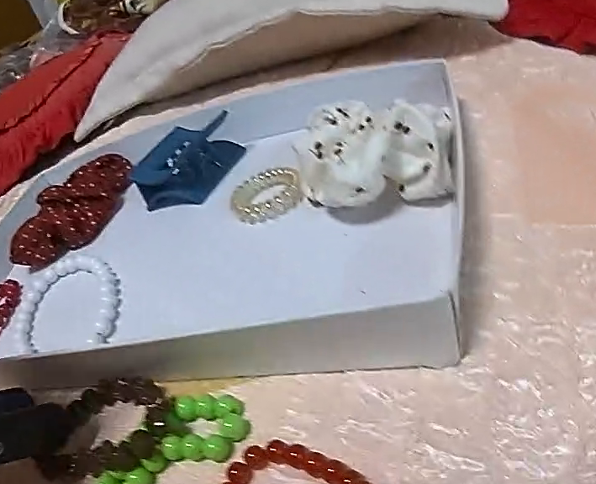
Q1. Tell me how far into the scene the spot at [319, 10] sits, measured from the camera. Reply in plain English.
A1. Seen from the camera, the spot at [319, 10] lies at a depth of 37.5 cm.

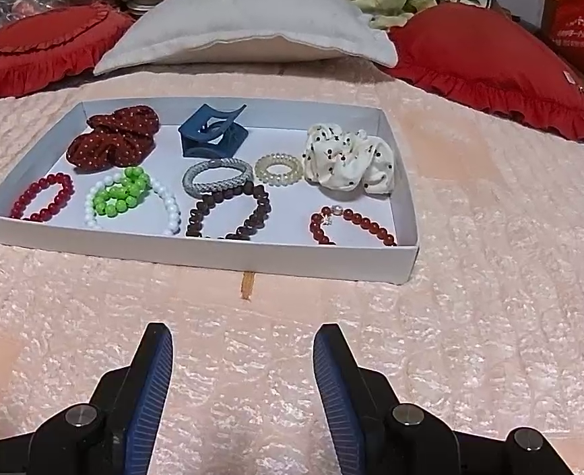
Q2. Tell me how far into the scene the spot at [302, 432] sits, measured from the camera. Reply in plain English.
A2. Seen from the camera, the spot at [302, 432] lies at a depth of 19.9 cm.

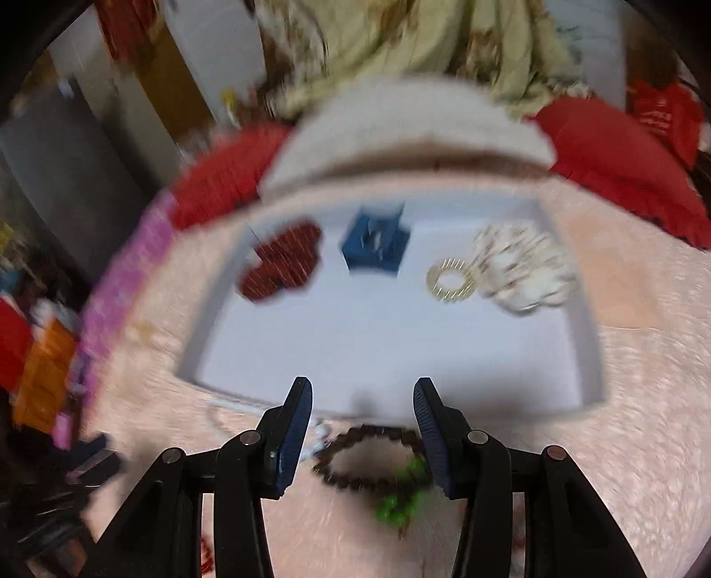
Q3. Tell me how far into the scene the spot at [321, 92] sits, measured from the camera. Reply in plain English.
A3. Seen from the camera, the spot at [321, 92] lies at a depth of 58.2 cm.

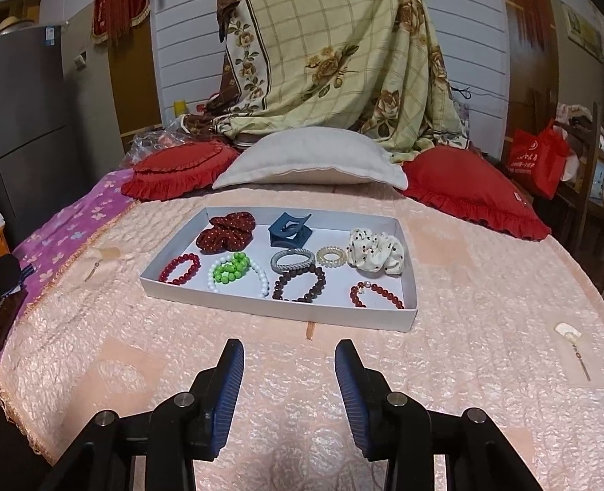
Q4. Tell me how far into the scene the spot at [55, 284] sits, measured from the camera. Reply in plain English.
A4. Seen from the camera, the spot at [55, 284] lies at a depth of 34.2 cm.

